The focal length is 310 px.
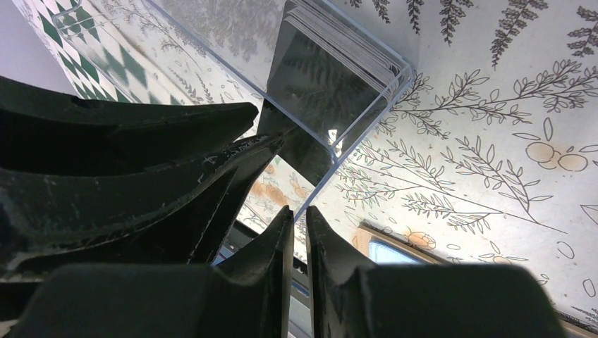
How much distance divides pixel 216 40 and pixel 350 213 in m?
0.154

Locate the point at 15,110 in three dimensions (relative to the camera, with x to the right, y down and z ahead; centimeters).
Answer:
(-7.7, -1.7, 8.1)

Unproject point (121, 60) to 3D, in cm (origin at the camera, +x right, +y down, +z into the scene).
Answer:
(-19.5, -12.2, 32.7)

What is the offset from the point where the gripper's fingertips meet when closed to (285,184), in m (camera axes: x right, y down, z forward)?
(-0.013, -0.007, 0.120)

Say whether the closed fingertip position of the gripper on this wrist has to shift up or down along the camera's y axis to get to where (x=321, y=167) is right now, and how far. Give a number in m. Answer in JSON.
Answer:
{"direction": "up", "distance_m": 0.021}

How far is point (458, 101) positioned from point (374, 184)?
80 mm

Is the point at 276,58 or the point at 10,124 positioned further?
the point at 276,58

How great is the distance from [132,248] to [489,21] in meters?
0.140

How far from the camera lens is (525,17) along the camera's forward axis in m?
0.094

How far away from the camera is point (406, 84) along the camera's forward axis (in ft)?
0.431

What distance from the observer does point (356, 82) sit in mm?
133

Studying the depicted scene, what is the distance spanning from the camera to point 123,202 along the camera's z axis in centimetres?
8.2

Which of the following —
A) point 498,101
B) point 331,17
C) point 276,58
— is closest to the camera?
point 498,101

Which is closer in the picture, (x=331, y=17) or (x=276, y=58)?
(x=331, y=17)

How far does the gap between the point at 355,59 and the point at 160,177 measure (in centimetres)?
9.2

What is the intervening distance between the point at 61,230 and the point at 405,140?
5.55 inches

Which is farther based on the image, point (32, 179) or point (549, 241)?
point (549, 241)

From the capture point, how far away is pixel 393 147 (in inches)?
6.41

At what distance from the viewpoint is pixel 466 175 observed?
14.5 centimetres

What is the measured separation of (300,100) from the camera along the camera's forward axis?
6.23 inches

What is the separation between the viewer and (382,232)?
221 mm

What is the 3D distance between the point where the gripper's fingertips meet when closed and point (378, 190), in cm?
6.7

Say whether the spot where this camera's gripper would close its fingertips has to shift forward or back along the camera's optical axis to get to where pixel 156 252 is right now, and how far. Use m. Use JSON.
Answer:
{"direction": "back", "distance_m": 0.036}

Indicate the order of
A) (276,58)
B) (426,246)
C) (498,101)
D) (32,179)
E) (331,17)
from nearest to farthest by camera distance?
(32,179) → (498,101) → (331,17) → (276,58) → (426,246)

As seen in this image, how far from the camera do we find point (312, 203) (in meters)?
0.260

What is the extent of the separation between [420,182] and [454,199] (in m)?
0.019

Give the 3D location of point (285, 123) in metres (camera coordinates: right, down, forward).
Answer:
(-0.009, -0.027, 0.168)
